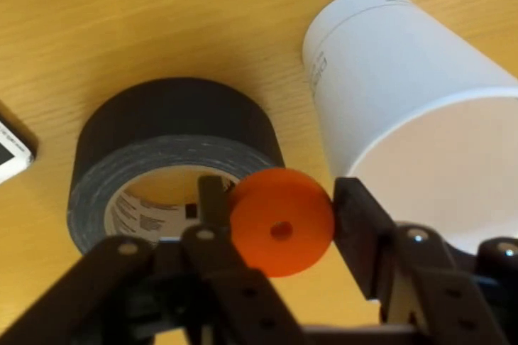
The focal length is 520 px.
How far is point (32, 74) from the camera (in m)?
0.27
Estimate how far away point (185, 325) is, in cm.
12.2
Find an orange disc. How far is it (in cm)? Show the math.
Pixel: (284, 222)
Edge pixels: (271, 169), (291, 274)
Apparent size = √((291 - 271)² + (274 - 169)²) = 107 px
True size ≈ 3.5 cm
Depth = focal length × true size / apparent size = 520 × 3.5 / 107 = 17.0 cm
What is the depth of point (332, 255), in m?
0.39
